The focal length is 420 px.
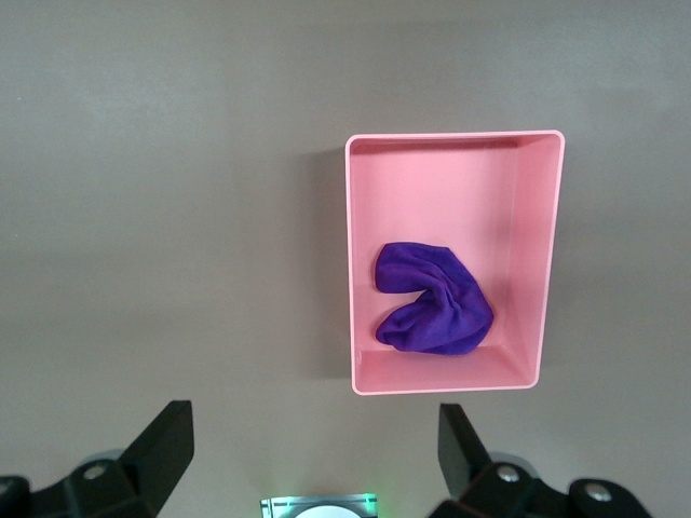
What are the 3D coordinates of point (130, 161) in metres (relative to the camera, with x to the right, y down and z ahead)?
(-0.286, -0.130, 0.544)

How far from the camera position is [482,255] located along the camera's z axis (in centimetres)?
58.6

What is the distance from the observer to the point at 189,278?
1.933 feet

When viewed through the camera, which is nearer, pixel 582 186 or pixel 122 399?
pixel 582 186

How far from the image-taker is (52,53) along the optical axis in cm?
50.8

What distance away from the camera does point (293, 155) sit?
0.546 metres

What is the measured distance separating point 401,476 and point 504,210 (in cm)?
46.2

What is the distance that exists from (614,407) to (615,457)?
97 millimetres

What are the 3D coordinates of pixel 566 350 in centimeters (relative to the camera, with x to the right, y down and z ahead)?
(33.1, 13.6, 63.0)

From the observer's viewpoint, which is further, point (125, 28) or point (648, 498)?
point (648, 498)

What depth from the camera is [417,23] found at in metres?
0.506

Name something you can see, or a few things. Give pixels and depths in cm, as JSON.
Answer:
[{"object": "cloth", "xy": [432, 314], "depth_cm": 55.6}]

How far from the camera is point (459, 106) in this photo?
533mm

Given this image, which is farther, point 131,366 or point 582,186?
point 131,366

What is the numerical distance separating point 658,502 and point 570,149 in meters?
0.632

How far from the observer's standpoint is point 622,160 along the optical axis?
21.84 inches

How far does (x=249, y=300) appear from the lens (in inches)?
23.62

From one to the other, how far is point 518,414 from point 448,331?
0.226 m
